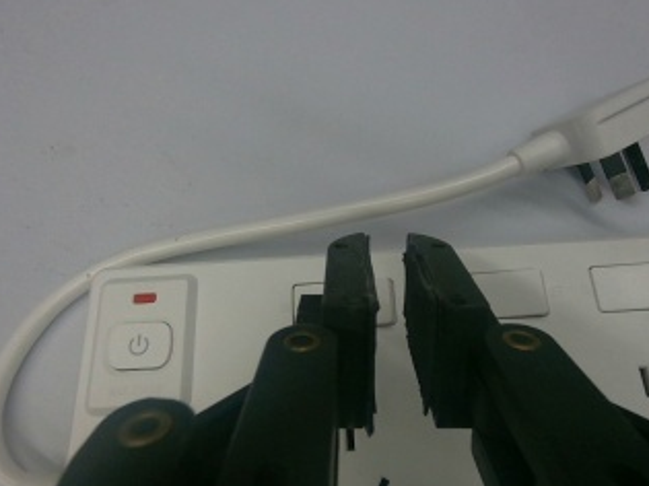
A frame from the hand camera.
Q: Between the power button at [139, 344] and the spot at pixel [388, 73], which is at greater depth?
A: the spot at pixel [388, 73]
